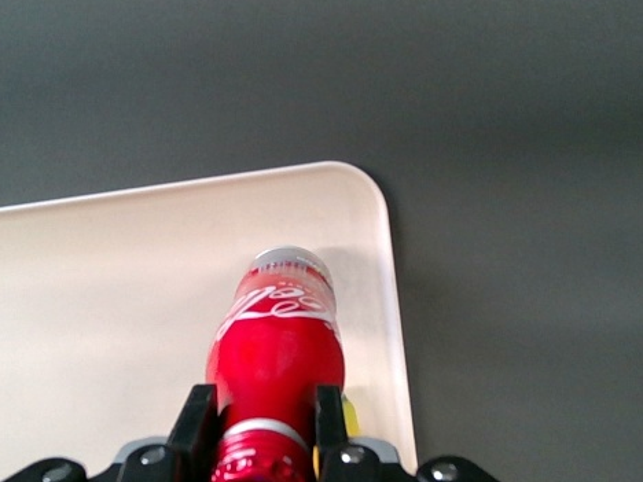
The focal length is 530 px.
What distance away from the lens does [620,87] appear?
0.315m

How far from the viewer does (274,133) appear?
328 mm

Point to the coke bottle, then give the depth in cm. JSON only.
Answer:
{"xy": [271, 363], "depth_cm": 14.6}

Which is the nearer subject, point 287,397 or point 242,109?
point 287,397

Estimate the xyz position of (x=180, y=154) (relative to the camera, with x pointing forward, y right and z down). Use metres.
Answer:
(0.332, -0.090, -0.055)

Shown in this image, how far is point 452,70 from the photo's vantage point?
319mm

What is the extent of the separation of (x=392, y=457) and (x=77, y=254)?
0.942ft

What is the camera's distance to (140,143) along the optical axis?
1.092 feet

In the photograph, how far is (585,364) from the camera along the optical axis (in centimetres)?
32.8

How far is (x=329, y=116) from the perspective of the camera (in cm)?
32.5

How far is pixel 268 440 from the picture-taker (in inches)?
4.75

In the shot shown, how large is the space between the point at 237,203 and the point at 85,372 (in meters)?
0.153

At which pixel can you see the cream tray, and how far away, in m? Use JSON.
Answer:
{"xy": [51, 315], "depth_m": 0.343}

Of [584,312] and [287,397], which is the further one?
[584,312]

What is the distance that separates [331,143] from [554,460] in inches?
9.40

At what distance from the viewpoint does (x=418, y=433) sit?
33.7cm

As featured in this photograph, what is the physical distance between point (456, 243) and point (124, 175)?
21.4 centimetres

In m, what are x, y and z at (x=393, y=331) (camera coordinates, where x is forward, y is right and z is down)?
(0.332, 0.044, 0.056)
